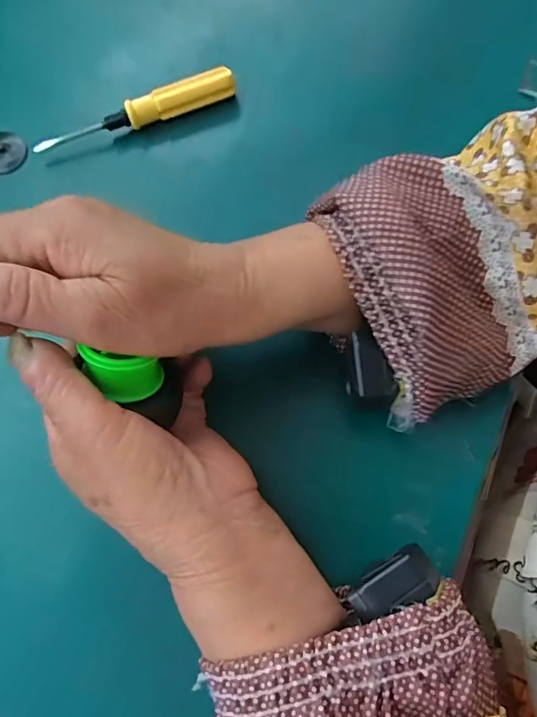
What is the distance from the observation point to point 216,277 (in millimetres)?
202

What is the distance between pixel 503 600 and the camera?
0.237 meters

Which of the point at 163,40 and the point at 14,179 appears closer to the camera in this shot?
the point at 14,179

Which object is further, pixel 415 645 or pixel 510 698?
pixel 510 698

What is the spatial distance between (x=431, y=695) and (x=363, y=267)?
0.163 meters

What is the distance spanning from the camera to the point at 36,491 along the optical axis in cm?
25.8

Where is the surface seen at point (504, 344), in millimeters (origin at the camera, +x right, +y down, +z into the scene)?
(111, -5, 230)

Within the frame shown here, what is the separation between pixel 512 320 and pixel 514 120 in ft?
0.269

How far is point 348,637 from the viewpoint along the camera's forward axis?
0.538 feet

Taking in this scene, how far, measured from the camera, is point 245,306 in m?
0.206

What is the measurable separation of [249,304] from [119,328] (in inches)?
2.02

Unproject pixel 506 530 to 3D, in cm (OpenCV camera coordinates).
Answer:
(13.0, 9.4, 25.5)

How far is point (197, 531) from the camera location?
17.8cm

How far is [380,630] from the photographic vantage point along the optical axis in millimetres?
163

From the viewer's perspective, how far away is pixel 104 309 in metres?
0.186

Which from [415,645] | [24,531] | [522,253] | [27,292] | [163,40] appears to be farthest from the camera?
[163,40]

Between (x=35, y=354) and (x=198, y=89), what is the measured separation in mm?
206

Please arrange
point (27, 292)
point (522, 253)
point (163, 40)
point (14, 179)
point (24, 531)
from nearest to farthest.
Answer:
1. point (27, 292)
2. point (522, 253)
3. point (24, 531)
4. point (14, 179)
5. point (163, 40)

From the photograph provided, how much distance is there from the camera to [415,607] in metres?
0.166

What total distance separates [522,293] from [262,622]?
0.566 ft

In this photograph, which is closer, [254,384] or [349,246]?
[349,246]

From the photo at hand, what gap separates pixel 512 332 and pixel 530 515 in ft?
0.332

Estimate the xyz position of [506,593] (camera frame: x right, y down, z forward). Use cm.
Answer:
(12.4, 12.2, 23.8)
